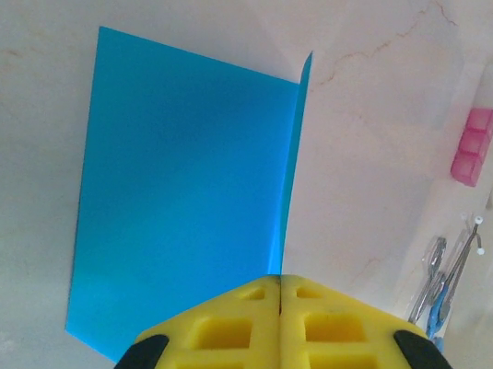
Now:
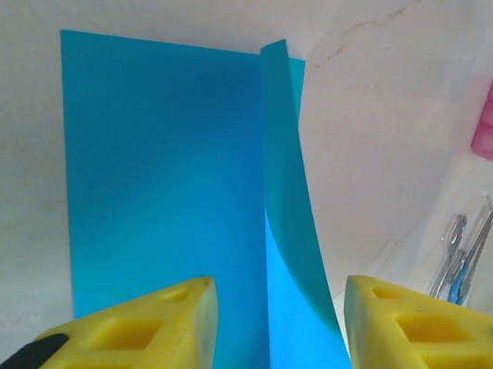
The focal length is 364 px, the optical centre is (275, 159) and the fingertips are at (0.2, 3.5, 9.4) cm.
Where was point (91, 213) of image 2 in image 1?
[101, 216]
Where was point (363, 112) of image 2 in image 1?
[351, 135]
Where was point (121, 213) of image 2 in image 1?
[129, 218]
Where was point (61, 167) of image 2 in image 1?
[79, 168]
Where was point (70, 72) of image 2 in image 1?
[102, 70]
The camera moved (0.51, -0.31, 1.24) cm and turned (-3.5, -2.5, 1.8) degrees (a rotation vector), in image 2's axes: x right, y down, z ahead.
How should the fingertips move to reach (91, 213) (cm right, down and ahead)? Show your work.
Same point in image 1: (101, 216)
Lens distortion: small
With the camera's turn undone = (101, 216) rotated by (3.5, 2.5, -1.8) degrees = (123, 198)
Disparity in x = 123 - 91 = 32 px
Pixels from centre = 123 - 275 = -152 px
Depth = (focal length · move right - pixels from centre · move ahead) / disparity = (364 · 0.51 - (-152) · 1.24) / 32 = (185.64 - (-188.48)) / 32 = 374.12 / 32 = 11.7 cm
Right of the camera = (x - centre x) · depth / focal length = (91 - 275) · 11.7 / 364 = -5.9 cm
Down from the camera = (y - centre y) · depth / focal length = (213 - 159) · 11.7 / 364 = 1.7 cm
From the fingertips = (right, down, depth) - fingertips = (-5.9, 1.7, 11.7) - (0.2, 3.5, 9.4) = (-6.1, -1.8, 2.3) cm
Between the fingers? no
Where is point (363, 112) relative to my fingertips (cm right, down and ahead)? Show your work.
Same point in image 1: (351, 135)
Lens distortion: small
With the camera's turn undone = (351, 135) rotated by (3.5, 2.5, -1.8) degrees = (367, 110)
Disparity in x = 367 - 363 = 4 px, too small to triangulate
Depth ≈ 20.8 cm
Right of the camera = (x - centre x) · depth / focal length = (363 - 275) · 20.8 / 364 = 5.0 cm
Down from the camera = (y - centre y) · depth / focal length = (112 - 159) · 20.8 / 364 = -2.7 cm
From the fingertips = (right, down, depth) - fingertips = (5.0, -2.7, 20.8) - (0.2, 3.5, 9.4) = (4.8, -6.2, 11.4) cm
Between the fingers? no
